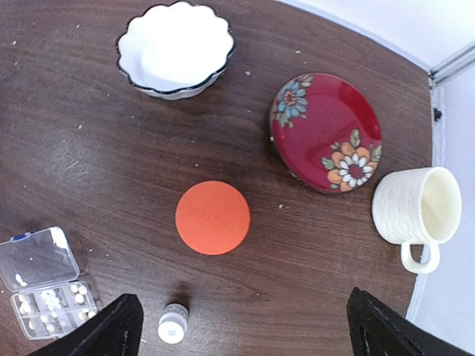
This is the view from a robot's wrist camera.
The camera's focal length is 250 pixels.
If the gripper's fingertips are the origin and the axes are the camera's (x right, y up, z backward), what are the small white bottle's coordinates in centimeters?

(-6.7, -8.6, -11.8)

